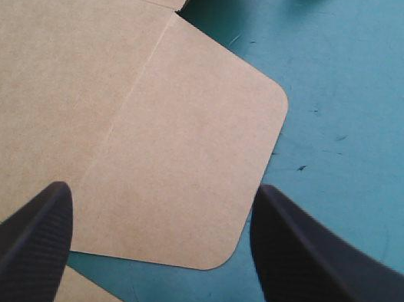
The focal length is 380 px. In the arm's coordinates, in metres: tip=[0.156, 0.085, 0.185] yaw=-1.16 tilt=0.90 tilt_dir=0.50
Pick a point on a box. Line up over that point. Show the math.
Box: at (29, 59)
Going straight down, the gripper lands at: (179, 263)
Offset right in the picture: about -0.113 m
Offset up in the picture: about 0.146 m
Picture right, in the arm's axes = (cos(yaw), sin(yaw)) = (cos(-1.16), sin(-1.16)) = (0.399, -0.917)
Picture up, in the arm's axes = (-sin(yaw), cos(yaw)) = (0.917, 0.399)
Move = offset right * picture right + offset up * picture up = -0.113 * (0.399, -0.917) + 0.146 * (0.917, 0.399) = (0.089, 0.162) m
New position = tip + move = (0.156, 0.085) + (0.089, 0.162) = (0.245, 0.247) m
Distance to move = sqrt(0.089^2 + 0.162^2) = 0.185 m
Lined up before the move (within 0.02 m)? 0.185 >= 0.02, so no
